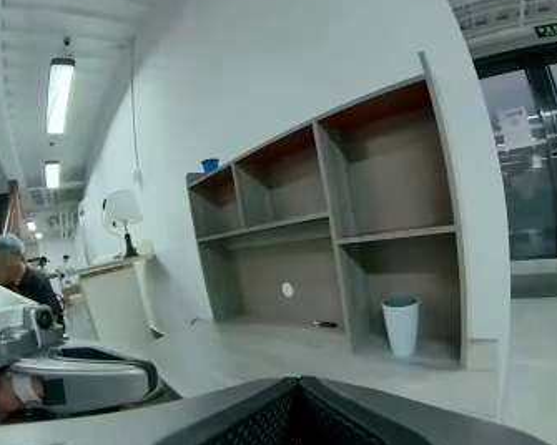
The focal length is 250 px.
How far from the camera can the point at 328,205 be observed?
1.789ft

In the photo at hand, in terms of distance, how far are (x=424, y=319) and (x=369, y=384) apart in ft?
0.79

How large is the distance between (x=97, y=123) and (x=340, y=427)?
12.725 feet

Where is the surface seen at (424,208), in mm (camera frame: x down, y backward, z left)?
(-40, -517, -329)

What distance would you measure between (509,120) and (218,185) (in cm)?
320.0

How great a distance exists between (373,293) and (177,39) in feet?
5.35

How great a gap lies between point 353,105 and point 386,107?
8.0cm

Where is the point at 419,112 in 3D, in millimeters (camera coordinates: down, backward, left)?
(-259, -503, -310)

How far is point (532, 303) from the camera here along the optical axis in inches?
66.22

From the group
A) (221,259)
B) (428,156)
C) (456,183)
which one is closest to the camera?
(456,183)

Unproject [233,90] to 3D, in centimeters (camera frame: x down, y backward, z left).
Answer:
(-51.9, -95.2, 18.0)

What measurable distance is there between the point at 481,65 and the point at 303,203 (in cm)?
322.2

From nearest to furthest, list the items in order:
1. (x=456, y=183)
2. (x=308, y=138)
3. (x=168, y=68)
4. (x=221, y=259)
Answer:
(x=456, y=183)
(x=308, y=138)
(x=221, y=259)
(x=168, y=68)

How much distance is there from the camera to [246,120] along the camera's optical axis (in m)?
0.91

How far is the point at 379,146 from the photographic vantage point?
0.58 meters

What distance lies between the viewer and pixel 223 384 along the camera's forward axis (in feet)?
1.64

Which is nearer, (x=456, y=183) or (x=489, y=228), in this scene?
(x=456, y=183)

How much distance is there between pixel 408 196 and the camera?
542 millimetres

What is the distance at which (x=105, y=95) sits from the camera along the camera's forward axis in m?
2.47

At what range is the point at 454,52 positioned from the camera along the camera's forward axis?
1.431ft

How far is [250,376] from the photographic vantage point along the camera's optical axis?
20.34 inches

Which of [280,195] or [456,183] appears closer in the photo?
[456,183]

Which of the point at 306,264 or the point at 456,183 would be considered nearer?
the point at 456,183
